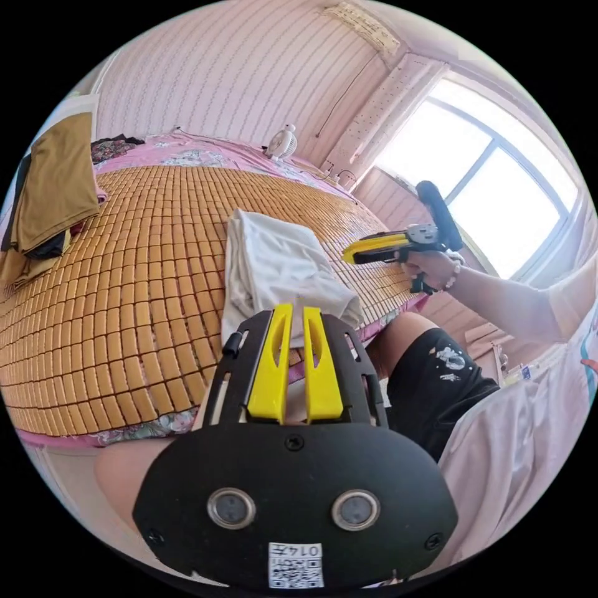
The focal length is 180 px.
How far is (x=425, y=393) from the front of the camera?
0.981 ft

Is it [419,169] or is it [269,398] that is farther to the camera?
[419,169]

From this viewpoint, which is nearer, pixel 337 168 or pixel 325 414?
pixel 325 414

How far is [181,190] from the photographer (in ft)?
1.319

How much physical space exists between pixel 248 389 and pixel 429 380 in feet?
1.368

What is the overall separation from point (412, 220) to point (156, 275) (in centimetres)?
204.2

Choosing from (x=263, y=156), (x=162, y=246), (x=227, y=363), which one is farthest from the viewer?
(x=263, y=156)

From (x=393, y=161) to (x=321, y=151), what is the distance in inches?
35.14

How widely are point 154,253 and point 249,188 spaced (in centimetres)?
48.8

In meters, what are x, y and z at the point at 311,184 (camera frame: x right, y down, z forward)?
(0.078, -0.812, 1.014)

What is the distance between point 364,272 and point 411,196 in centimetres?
160.6

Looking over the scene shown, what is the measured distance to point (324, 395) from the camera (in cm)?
6.6

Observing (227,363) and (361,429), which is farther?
(227,363)

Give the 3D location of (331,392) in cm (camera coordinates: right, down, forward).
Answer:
(1.3, 3.6, 6.7)

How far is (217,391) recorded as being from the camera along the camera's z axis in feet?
0.214

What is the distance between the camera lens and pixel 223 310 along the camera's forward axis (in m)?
0.271

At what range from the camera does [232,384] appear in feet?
0.223

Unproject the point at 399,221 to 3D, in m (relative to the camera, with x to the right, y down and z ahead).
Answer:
(1.063, -0.896, 1.578)

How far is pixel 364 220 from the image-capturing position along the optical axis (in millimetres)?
1012

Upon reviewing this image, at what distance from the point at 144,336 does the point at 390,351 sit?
1.928 ft

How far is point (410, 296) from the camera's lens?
25.77 inches

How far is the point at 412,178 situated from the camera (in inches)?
55.02

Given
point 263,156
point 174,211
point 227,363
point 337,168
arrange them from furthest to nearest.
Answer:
1. point 337,168
2. point 263,156
3. point 174,211
4. point 227,363
